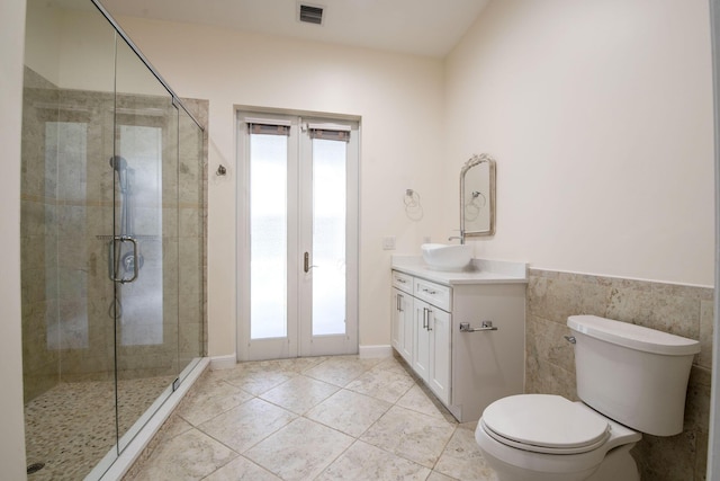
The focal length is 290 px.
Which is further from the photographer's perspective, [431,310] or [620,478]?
[431,310]

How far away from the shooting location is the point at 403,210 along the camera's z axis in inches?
111

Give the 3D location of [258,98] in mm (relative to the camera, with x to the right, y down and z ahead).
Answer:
(-914, -1272, 2566)

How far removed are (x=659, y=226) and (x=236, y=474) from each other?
2158 millimetres

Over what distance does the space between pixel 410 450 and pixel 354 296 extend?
148cm

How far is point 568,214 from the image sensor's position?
5.09 feet

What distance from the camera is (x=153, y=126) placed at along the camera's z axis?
2.02m

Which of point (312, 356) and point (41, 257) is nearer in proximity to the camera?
point (41, 257)

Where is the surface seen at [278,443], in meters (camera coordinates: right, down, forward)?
(-0.45, 1.12, 1.58)

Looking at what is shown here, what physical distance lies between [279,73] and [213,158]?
3.20ft

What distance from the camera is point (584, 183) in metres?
1.46

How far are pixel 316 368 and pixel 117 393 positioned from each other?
4.44ft

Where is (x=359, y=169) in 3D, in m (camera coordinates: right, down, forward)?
(-0.01, -0.70, 2.84)

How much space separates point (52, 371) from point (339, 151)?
8.44ft

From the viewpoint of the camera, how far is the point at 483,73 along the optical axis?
230 cm

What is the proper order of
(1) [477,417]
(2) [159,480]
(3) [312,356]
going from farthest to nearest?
(3) [312,356]
(1) [477,417]
(2) [159,480]

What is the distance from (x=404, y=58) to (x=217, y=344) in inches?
126

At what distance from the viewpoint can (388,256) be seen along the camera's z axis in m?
2.81

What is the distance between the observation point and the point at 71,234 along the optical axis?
5.45 ft

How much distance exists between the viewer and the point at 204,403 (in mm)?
1965

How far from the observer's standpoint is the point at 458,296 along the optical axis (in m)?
1.72

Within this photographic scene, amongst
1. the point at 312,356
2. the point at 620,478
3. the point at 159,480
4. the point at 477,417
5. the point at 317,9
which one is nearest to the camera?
the point at 620,478

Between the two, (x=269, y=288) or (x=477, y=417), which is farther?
(x=269, y=288)
